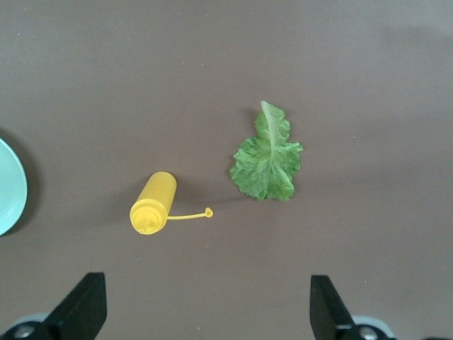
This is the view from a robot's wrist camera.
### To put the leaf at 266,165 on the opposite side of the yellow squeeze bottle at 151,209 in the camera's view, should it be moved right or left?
left

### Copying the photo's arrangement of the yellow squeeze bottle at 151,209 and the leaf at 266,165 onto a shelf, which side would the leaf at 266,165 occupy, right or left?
right

